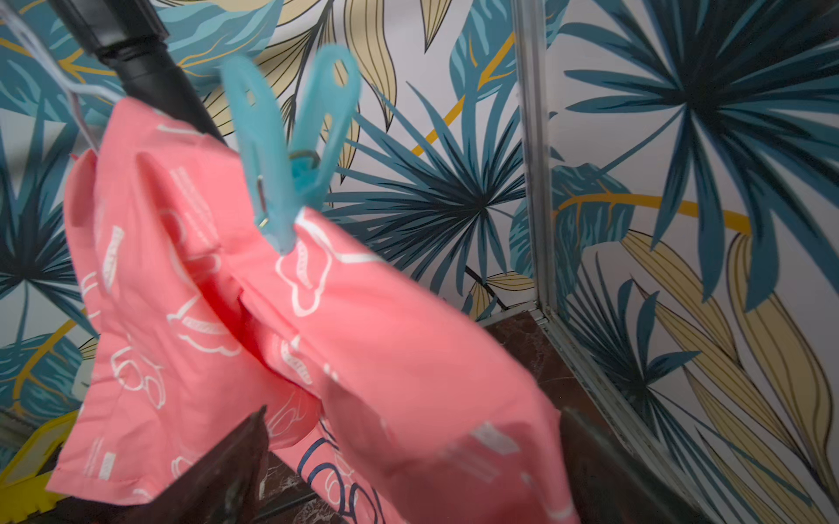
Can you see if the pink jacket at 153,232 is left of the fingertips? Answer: Yes
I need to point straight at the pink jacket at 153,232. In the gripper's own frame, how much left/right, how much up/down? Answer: 0.107 metres left and 0.043 metres up.
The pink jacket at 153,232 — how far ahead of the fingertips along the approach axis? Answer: About 0.049 metres.
